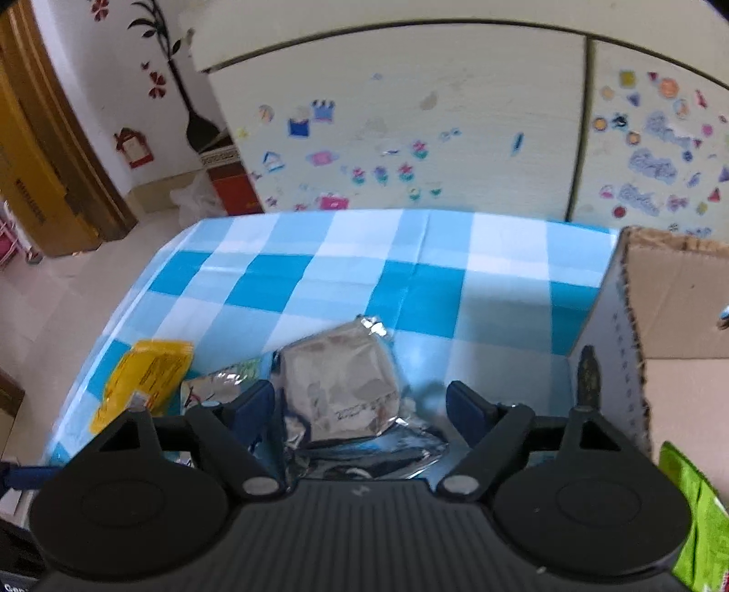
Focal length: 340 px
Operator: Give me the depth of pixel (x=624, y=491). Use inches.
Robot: 1.7 inches or so.
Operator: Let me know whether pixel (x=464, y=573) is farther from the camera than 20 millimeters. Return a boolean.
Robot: true
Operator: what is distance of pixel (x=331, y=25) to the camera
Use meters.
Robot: 0.156 meters.
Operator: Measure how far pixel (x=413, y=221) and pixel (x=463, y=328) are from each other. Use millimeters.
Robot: Around 102 millimeters, point to point.
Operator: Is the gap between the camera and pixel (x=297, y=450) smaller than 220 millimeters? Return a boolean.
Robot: true
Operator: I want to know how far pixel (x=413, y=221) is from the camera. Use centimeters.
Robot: 24.8 centimeters.
